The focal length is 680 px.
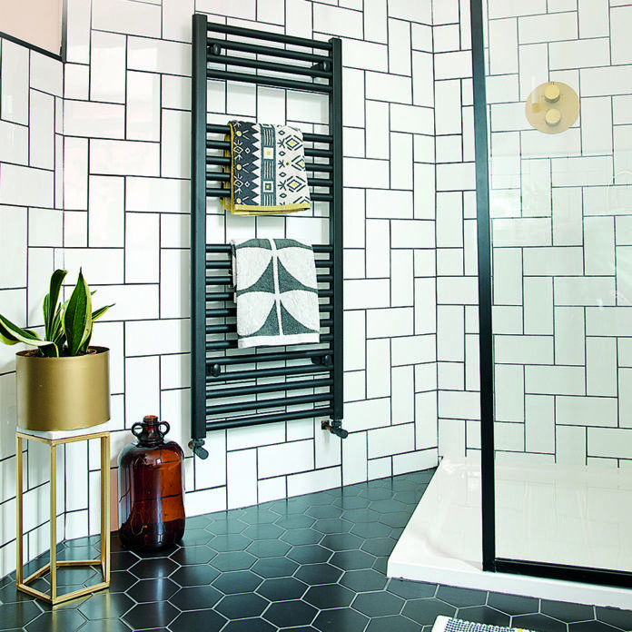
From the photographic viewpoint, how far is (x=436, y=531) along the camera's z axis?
1972mm

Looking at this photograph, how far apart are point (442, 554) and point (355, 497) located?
58cm

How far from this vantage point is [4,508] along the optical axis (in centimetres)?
175

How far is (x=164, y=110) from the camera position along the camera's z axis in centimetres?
209

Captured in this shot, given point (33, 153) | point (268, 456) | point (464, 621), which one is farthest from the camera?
point (268, 456)

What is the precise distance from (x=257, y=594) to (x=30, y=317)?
0.95 meters

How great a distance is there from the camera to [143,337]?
2082mm

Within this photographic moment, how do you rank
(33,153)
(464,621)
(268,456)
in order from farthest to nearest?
(268,456)
(33,153)
(464,621)

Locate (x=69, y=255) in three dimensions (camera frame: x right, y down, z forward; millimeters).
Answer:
(-717, -176, 1984)

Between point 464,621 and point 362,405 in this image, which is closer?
point 464,621

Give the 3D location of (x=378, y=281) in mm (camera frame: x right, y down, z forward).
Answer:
(229, -129, 2512)

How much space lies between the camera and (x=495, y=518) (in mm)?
1717

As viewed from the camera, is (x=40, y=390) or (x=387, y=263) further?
(x=387, y=263)

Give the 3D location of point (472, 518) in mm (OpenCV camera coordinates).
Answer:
(476, 616, 2072)

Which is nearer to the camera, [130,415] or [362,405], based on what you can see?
[130,415]

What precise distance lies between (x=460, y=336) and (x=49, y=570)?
1.63 metres

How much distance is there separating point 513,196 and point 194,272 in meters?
0.95

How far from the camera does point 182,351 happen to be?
7.02 feet

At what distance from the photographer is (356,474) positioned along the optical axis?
249cm

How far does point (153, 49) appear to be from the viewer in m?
2.07

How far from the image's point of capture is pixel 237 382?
2.22 meters

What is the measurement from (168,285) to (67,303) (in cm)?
46

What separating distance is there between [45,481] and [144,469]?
0.96 feet
